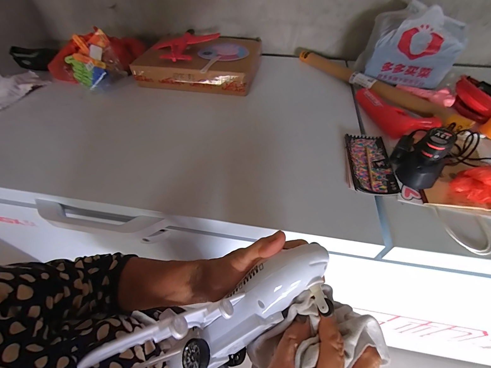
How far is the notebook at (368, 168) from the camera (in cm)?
52.2
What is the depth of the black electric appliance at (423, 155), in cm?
47.0
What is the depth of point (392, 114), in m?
0.61
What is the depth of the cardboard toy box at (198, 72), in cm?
80.2
